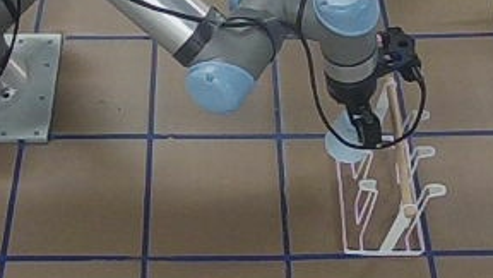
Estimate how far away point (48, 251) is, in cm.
106.7
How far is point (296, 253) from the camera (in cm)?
106.2
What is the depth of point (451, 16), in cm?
131.5
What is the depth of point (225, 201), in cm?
111.5
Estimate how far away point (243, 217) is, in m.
1.093
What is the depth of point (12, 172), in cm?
114.5
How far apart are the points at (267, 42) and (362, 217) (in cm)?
42.0
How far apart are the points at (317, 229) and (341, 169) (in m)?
0.126
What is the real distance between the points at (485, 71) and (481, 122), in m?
0.128
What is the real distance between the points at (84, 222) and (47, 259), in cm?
8.9
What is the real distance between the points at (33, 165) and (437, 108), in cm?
76.4
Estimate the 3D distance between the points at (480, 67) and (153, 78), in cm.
64.9
